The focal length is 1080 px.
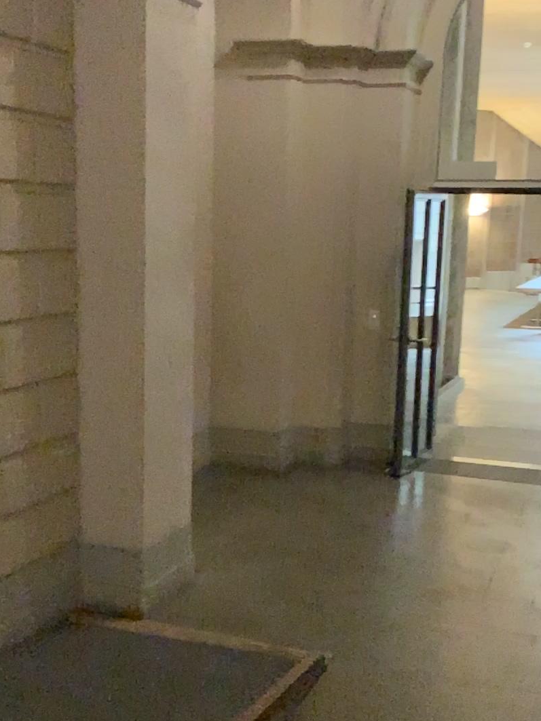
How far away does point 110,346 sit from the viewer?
16.2 ft

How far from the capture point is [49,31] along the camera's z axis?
184 inches

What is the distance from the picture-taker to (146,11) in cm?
488

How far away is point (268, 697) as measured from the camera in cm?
403

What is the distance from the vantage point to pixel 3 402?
450 cm
